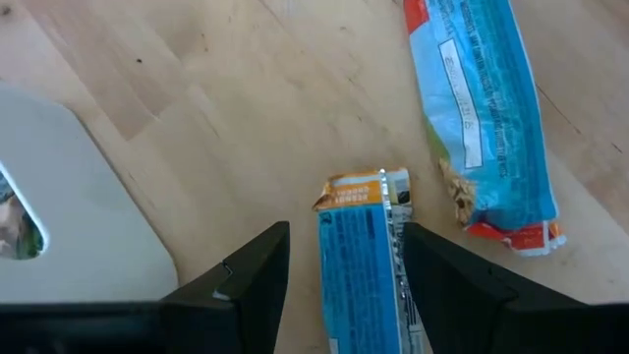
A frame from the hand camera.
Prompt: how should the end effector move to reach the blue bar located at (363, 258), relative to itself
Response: right by 6 millimetres, down by 10 millimetres, forward by 1 millimetre

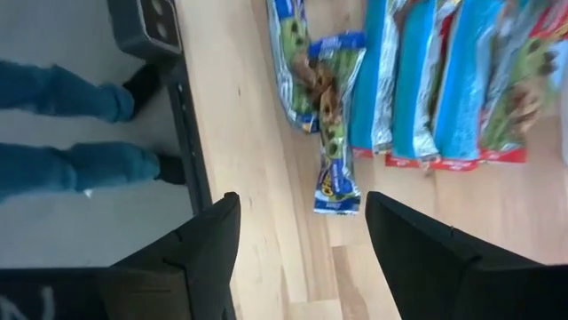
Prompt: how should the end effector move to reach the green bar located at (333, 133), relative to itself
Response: right by 24 millimetres, up by 1 millimetre, forward by 98 millimetres

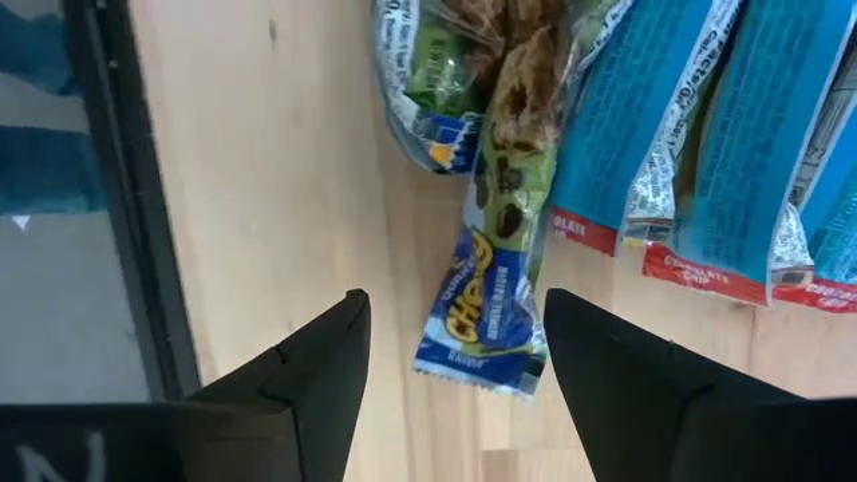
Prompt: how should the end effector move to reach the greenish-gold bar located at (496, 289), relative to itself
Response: right by 7 millimetres, up by 5 millimetres, forward by 3 millimetres

